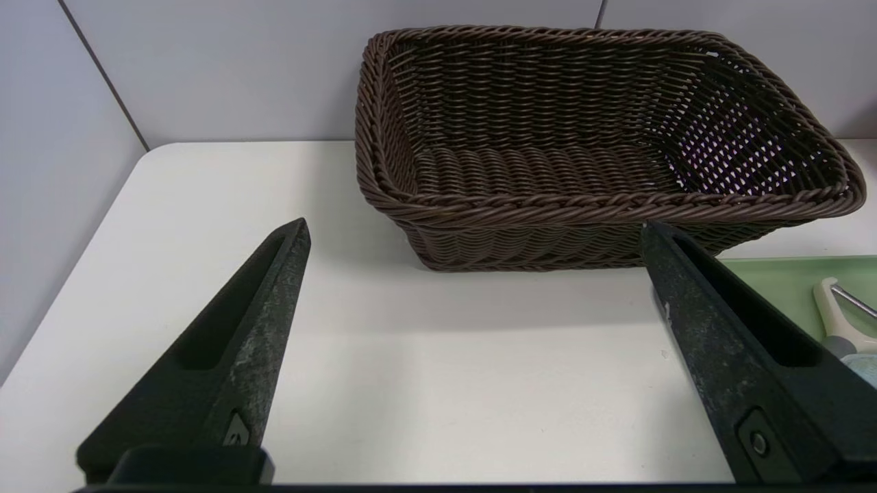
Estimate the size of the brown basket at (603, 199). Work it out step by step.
True size: about 29.3 cm
Edges: (355, 149), (842, 145)
Apparent size = sqrt((842 - 355)^2 + (149 - 145)^2) = 487 px
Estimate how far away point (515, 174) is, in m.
0.378
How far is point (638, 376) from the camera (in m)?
0.277
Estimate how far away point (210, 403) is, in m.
0.065
